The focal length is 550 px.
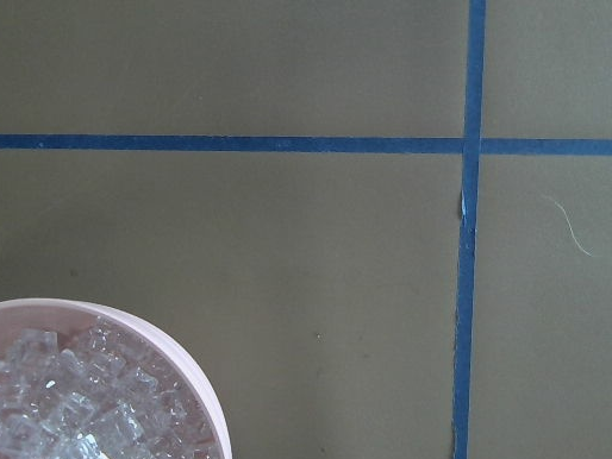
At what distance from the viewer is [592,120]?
35.3cm

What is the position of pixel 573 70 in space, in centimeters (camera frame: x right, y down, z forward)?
(16.8, -10.0, 35.3)

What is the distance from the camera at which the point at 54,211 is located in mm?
379

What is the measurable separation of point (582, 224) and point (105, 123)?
32.2 centimetres

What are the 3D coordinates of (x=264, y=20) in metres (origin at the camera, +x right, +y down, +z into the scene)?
(-0.027, -0.138, 0.365)

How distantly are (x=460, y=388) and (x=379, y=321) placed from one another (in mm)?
68

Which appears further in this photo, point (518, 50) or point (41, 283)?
point (41, 283)

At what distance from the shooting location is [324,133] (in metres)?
0.36

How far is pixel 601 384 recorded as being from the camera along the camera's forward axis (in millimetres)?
357

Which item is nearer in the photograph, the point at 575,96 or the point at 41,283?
the point at 575,96

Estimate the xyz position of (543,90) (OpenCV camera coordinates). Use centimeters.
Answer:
(15.0, -8.8, 35.4)

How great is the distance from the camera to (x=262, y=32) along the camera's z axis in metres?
0.36

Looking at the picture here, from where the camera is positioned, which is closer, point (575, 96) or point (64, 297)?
point (575, 96)

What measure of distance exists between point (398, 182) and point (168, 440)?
21.7 cm

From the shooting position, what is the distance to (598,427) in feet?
1.17

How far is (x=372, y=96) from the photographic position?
0.36 metres

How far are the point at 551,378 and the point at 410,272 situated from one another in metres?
0.11

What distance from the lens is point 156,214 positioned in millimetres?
374

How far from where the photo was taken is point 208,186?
1.217ft

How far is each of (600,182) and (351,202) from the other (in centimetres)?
15.7

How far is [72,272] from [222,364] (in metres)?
0.12
